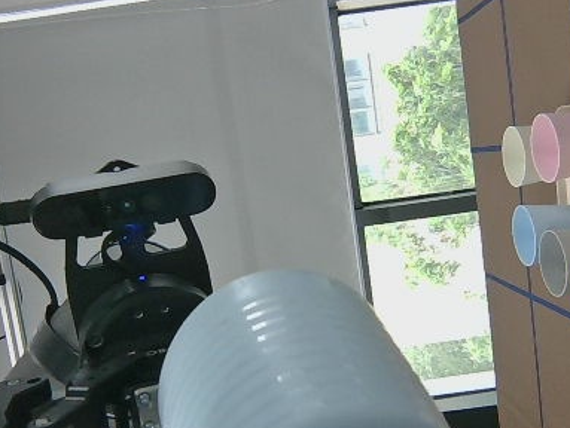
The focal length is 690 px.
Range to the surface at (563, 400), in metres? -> It's about 1.038 m away.
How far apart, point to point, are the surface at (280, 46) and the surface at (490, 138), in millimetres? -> Just about 1183 mm.
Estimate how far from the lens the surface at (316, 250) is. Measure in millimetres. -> Maybe 2342 mm.
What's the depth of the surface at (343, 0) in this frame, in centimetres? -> The camera is 237.6 cm from the surface at (343, 0).
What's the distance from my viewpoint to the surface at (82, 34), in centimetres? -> Approximately 226.4 cm.
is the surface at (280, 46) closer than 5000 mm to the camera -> yes
